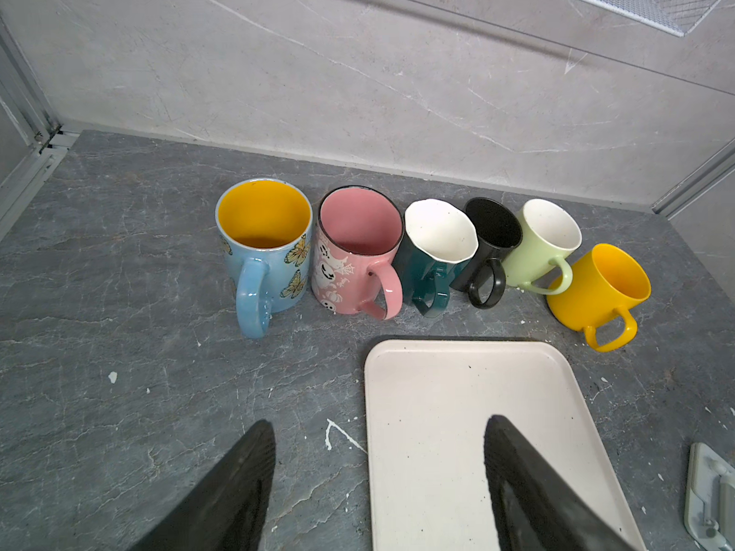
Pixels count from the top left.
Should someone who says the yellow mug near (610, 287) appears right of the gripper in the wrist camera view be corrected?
no
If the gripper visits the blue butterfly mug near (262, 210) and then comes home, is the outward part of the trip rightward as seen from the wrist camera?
no
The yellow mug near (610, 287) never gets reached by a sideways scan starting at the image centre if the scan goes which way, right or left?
left
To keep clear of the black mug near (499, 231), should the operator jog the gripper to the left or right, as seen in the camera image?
left
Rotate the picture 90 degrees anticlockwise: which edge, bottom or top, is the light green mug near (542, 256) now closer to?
top
